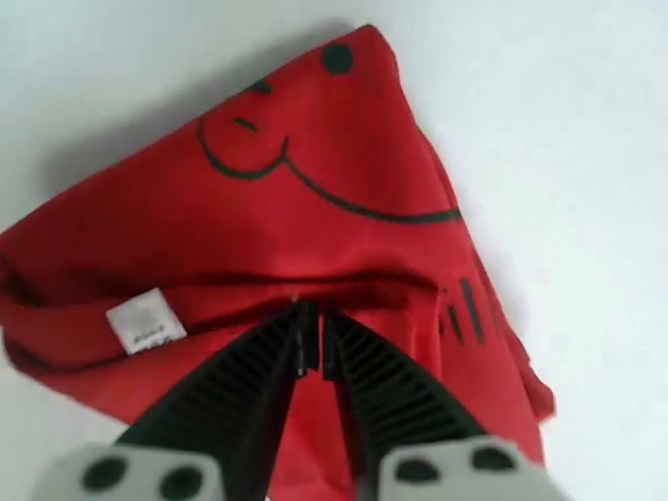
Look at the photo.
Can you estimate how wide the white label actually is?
Approx. 1.8 centimetres
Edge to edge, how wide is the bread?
This photo doesn't show any bread.
